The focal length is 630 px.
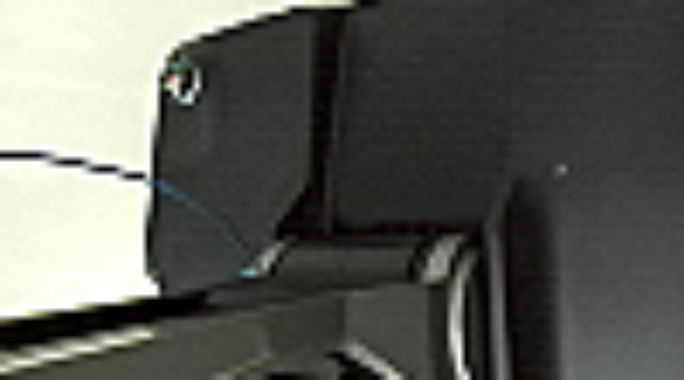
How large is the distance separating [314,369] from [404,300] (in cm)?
7.3

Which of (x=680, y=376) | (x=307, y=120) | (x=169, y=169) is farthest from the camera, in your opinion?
(x=169, y=169)

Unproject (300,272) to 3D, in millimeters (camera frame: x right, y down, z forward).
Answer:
(-30, 62, 467)

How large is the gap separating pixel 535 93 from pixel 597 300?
0.521ft

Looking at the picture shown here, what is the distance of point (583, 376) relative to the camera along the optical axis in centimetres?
42.9

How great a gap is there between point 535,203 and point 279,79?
300 millimetres

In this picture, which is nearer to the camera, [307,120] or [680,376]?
[680,376]

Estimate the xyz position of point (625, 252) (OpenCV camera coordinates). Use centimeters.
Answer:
(19.7, 4.3, 42.8)

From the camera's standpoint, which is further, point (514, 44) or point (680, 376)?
point (514, 44)

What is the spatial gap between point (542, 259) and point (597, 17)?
18.4 cm

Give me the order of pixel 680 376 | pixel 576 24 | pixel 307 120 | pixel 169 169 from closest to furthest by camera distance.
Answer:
pixel 680 376 < pixel 576 24 < pixel 307 120 < pixel 169 169

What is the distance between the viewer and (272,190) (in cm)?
62.1

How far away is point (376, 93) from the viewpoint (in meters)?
0.614

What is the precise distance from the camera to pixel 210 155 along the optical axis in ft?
2.227

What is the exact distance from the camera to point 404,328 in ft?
1.251

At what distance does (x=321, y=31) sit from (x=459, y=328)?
1.148 ft

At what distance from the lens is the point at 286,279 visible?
1.518 feet

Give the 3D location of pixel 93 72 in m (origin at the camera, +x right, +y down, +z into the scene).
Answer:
(-0.497, -0.236, 1.260)

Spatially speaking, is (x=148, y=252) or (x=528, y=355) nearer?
(x=528, y=355)

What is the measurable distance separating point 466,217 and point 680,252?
0.532ft

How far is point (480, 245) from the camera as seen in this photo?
0.433 m

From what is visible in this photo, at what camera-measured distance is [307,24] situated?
629 mm

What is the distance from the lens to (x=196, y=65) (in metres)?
0.693
